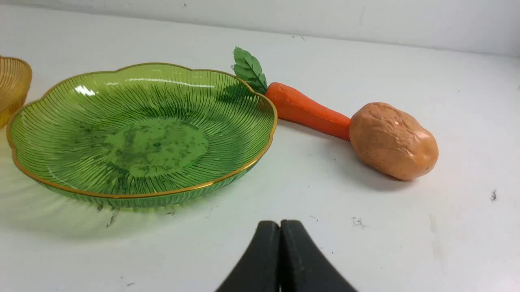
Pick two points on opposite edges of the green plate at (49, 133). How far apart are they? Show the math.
True size ≈ 24.3 cm
Opposite edges: (12, 159), (277, 114)
Size in pixels = √((277 − 12)² + (159 − 114)²) = 269 px
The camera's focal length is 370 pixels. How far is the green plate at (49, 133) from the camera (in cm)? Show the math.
Distance from the camera = focal length × true size / size in pixels = 370 × 24.3 / 269 = 33.4 cm
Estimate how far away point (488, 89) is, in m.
0.600
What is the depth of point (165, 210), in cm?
32.5
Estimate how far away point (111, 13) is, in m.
0.761
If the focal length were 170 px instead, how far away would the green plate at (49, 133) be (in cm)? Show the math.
Distance from the camera = focal length × true size / size in pixels = 170 × 24.3 / 269 = 15.4 cm
